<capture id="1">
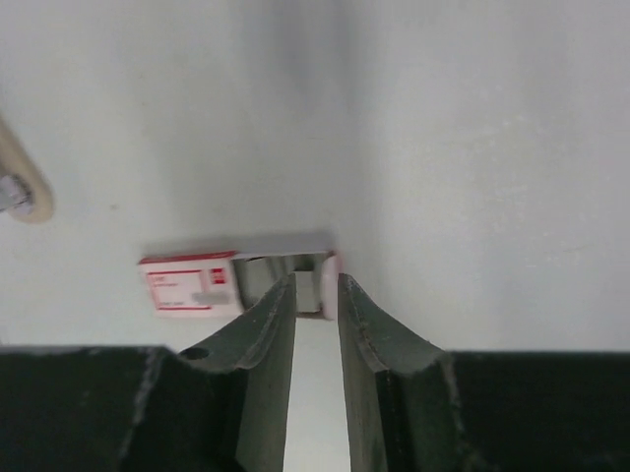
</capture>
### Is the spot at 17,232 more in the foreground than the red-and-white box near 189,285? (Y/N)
N

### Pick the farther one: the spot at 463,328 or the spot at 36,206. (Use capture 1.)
spot at 36,206

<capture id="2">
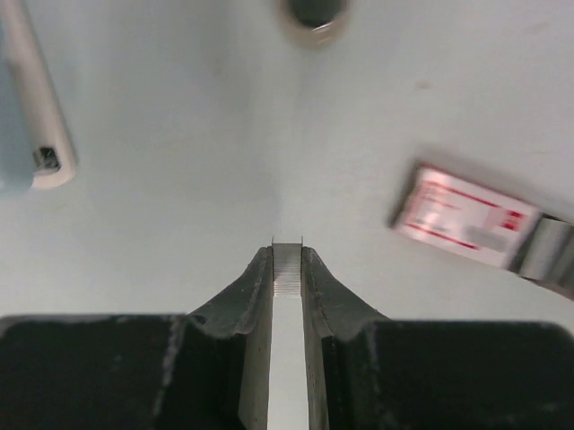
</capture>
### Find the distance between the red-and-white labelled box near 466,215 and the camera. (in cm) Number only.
18.5

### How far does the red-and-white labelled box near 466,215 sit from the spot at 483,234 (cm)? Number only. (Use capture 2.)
1.5

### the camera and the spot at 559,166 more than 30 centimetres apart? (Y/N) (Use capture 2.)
N

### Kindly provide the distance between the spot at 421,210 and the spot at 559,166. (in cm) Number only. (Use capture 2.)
7.9

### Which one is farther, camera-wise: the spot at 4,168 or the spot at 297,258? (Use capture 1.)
spot at 4,168

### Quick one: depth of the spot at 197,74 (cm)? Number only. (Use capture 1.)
20.4

